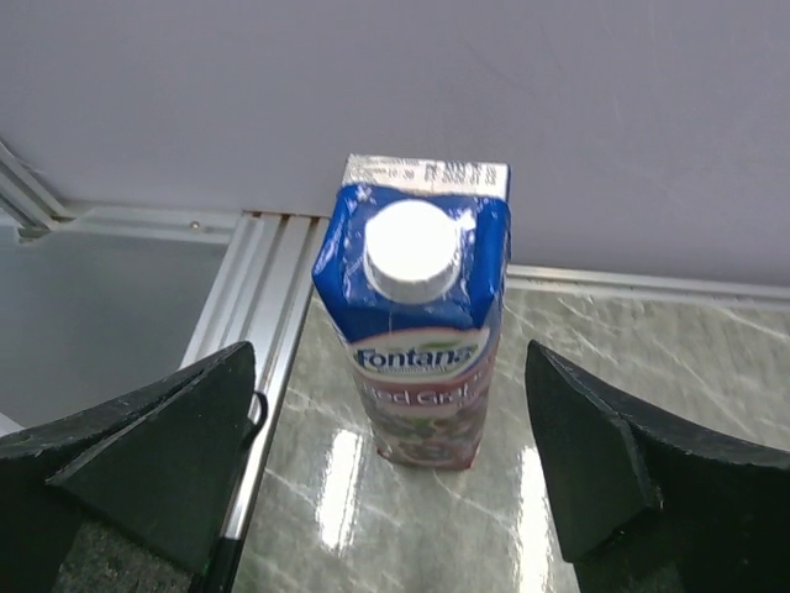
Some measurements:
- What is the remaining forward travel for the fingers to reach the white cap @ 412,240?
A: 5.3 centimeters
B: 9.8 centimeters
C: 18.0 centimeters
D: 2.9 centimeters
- D
